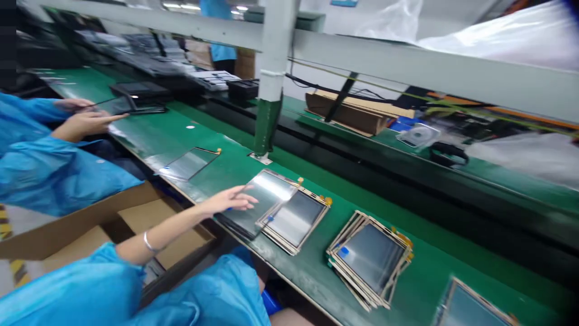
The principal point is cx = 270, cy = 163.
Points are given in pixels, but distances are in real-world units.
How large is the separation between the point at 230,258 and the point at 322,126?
3.509 feet

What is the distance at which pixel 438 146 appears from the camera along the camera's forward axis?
0.972 m

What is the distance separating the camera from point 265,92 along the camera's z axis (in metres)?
0.352

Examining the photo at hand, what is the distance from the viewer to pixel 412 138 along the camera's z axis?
923 millimetres

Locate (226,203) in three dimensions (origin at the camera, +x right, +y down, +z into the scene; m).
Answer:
(-0.102, 0.122, 0.333)

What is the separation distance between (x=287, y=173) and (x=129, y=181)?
0.695 m

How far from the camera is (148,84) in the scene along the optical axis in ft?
3.043

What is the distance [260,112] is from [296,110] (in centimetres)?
87.1

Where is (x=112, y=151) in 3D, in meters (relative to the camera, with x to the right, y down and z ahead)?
(-0.768, -0.083, 0.697)

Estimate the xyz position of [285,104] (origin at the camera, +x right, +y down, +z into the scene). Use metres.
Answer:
(0.117, -0.645, 1.179)

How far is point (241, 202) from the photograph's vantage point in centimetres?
34.5

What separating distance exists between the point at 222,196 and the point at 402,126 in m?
3.228

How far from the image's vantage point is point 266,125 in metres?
0.427

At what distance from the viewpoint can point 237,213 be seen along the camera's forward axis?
41.6cm

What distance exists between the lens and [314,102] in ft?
3.450

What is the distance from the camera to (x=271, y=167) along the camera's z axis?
0.578 metres
